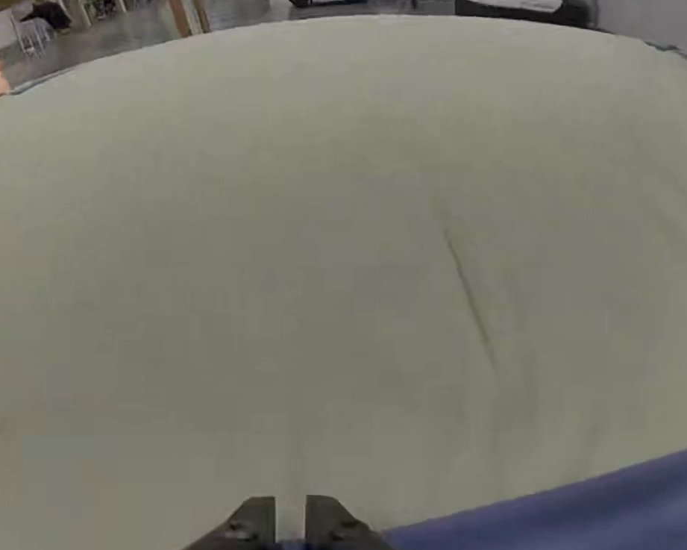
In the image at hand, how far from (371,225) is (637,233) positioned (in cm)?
16.7

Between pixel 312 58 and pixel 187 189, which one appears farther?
pixel 312 58

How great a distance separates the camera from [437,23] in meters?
0.617

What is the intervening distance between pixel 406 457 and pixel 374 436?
14 millimetres

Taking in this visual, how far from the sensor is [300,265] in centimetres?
21.1

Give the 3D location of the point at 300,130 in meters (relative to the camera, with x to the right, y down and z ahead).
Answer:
(-0.032, -0.115, 0.324)

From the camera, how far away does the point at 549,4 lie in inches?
68.49

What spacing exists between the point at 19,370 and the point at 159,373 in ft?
0.282

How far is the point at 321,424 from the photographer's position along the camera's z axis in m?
0.149

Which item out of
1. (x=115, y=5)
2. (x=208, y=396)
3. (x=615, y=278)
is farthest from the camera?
(x=115, y=5)

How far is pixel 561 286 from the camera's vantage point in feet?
0.638

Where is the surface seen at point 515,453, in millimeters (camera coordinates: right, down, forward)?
(64, 62, 137)

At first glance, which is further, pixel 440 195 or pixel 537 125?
pixel 537 125

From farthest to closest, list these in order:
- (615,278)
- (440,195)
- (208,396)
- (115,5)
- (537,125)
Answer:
(115,5) > (537,125) > (440,195) > (615,278) > (208,396)

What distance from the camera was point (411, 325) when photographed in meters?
0.181

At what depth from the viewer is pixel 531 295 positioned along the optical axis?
19.1 centimetres

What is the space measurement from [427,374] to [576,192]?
178 mm

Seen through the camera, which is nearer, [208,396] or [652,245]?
[208,396]

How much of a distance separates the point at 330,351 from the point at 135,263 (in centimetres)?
12.9

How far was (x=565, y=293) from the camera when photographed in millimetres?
191

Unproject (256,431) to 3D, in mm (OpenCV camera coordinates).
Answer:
(-32, 58, 147)

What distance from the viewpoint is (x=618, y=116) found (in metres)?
0.355

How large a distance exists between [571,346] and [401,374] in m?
0.078
